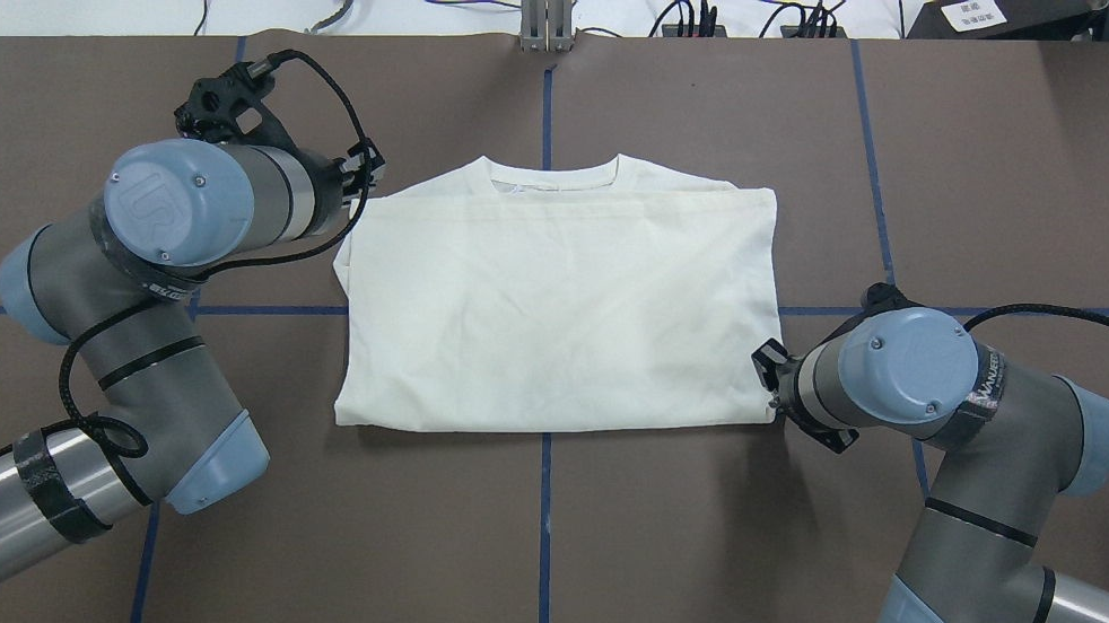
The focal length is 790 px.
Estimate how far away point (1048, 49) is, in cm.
103.8
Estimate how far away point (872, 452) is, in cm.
84.9
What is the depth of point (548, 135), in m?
0.985
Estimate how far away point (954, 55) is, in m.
1.037
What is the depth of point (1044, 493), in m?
0.530
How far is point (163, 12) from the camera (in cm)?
119.7
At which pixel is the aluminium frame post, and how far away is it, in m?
(546, 25), 0.993 m
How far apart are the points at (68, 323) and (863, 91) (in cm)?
93.8
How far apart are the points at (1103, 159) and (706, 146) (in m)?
0.495
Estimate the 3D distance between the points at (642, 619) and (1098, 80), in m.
0.918
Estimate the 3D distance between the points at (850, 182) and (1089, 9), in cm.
53.1
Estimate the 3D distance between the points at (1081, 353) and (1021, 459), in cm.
46.9
